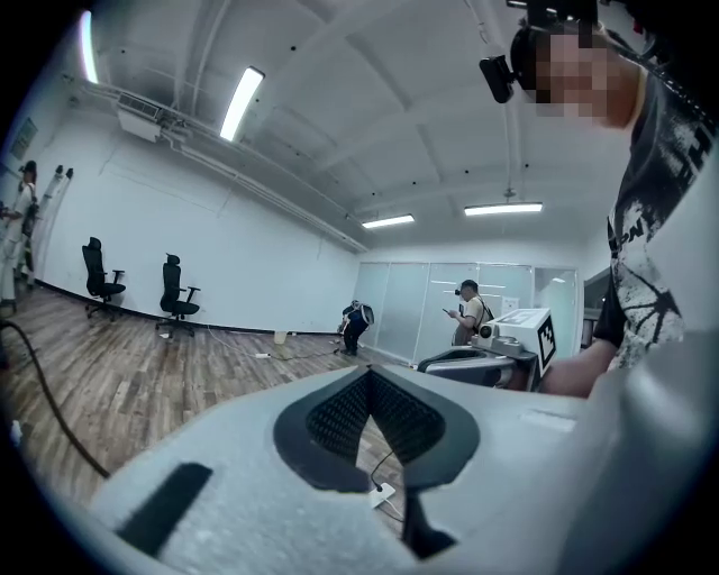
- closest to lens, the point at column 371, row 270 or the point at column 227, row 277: point at column 227, row 277
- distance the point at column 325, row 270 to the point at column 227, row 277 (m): 2.44
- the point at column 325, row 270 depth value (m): 4.63
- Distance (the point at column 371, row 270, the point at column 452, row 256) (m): 2.28
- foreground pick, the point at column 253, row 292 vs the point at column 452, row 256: point at column 253, row 292
